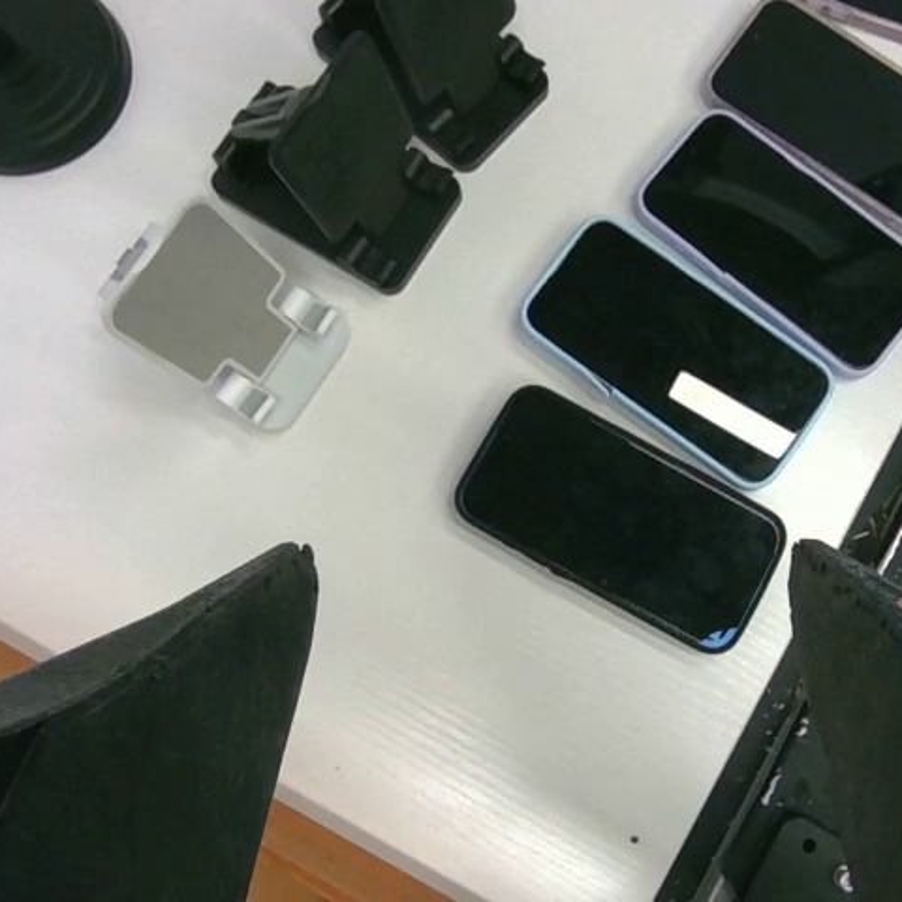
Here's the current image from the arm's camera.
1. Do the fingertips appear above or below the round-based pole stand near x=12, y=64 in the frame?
below
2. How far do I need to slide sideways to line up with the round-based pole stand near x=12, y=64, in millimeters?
left: 275 mm
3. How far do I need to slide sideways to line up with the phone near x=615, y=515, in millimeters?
right: 29 mm
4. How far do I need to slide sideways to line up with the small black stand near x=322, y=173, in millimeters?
left: 97 mm
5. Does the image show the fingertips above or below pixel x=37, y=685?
above
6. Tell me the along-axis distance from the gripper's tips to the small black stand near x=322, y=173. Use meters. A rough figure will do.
around 0.23 m
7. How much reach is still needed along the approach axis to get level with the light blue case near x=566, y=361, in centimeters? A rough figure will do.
around 21 cm
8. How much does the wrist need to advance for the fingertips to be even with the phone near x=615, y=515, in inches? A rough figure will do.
around 6 in
